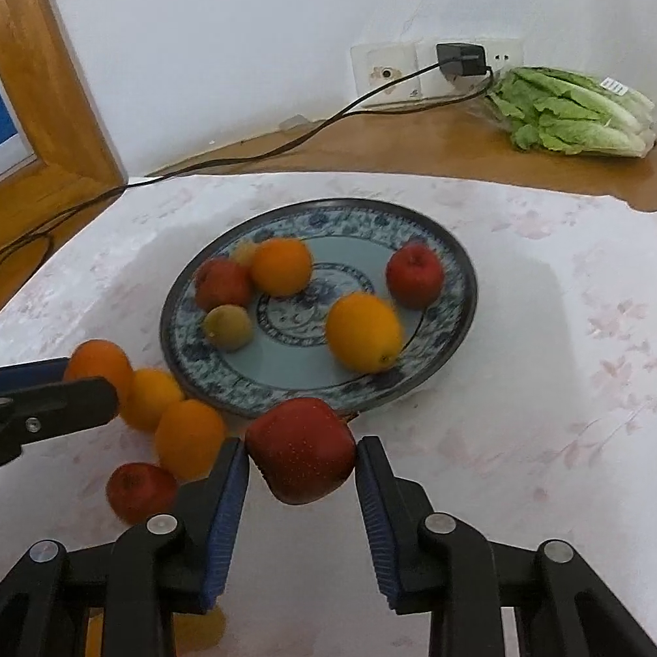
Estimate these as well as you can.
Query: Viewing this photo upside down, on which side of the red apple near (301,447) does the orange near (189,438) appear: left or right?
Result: right
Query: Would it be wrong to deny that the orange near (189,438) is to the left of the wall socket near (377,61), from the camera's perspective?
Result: yes
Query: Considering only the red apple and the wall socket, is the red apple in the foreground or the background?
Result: the foreground
